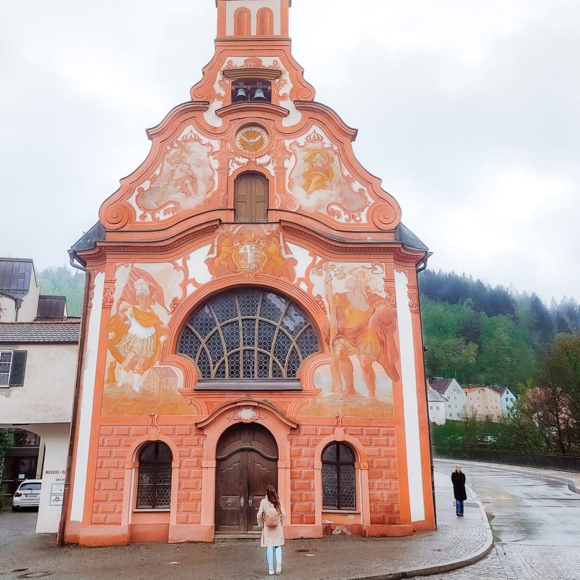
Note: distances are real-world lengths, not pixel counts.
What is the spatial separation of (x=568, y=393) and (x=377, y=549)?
32457mm

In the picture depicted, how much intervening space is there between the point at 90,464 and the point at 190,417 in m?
2.77

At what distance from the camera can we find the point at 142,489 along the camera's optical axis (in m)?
15.1

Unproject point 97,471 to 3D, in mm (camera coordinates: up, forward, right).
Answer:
(-4623, 14844, -4897)

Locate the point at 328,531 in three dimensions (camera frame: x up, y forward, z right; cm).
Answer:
(-606, 1462, 96)

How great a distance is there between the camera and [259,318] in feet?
53.4

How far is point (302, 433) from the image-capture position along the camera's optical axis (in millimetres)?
15094

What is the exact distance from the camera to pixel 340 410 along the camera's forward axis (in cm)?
1527

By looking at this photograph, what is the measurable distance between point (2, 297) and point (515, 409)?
37299mm

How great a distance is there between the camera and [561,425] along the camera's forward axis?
1639 inches

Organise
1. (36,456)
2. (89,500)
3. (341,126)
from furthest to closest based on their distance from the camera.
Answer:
(36,456) > (341,126) > (89,500)

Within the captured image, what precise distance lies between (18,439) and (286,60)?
1013 inches

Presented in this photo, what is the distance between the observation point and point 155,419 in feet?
49.8

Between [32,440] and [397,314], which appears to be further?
[32,440]

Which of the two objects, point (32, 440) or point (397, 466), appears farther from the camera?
point (32, 440)

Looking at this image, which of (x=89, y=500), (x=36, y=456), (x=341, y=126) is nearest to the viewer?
(x=89, y=500)

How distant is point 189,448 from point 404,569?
6410 mm

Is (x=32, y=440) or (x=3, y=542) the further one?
(x=32, y=440)

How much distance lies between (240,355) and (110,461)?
429 cm

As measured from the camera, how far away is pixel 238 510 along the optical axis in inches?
583

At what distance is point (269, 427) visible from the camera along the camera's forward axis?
15.0 metres

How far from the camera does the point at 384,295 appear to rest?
1622 cm

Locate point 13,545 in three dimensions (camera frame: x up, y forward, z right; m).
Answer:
(-6.54, 14.93, -7.07)
